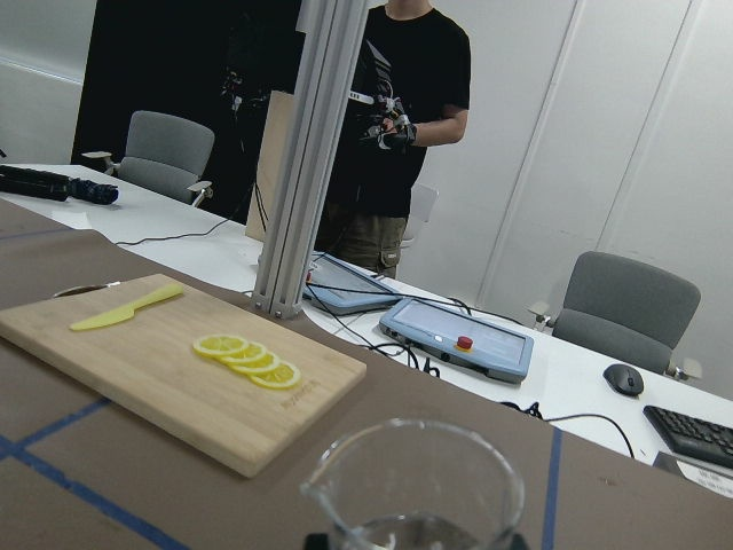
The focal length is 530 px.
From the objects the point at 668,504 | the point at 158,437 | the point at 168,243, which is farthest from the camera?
the point at 168,243

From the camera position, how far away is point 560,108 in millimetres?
2311

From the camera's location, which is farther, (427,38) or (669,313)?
(669,313)

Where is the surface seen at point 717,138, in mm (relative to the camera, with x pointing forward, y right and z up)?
(2137, 1416, 548)

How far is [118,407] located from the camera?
0.47 metres

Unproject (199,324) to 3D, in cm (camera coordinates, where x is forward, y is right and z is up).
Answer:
(62.4, -19.8, -6.1)

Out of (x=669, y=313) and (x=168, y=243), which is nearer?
(x=168, y=243)

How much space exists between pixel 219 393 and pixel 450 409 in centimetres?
26.9

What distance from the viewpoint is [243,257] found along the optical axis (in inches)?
50.67

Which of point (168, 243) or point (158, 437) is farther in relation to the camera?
point (168, 243)

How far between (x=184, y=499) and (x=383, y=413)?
235 millimetres

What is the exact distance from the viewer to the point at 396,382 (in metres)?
0.65

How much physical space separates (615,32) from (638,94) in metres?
0.27

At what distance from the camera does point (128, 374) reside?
496 millimetres

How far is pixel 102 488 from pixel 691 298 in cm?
200.5

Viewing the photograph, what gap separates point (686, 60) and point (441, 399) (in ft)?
7.06

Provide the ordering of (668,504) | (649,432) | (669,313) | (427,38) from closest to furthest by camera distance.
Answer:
(668,504), (649,432), (427,38), (669,313)

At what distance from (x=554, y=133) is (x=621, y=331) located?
0.92 meters

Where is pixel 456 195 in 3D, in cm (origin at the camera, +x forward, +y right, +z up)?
(254.5, 42.5, 37.4)

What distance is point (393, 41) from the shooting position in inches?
66.75

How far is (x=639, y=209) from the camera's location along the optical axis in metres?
2.29

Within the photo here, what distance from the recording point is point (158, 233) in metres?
1.30

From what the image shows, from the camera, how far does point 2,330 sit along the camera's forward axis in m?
0.52
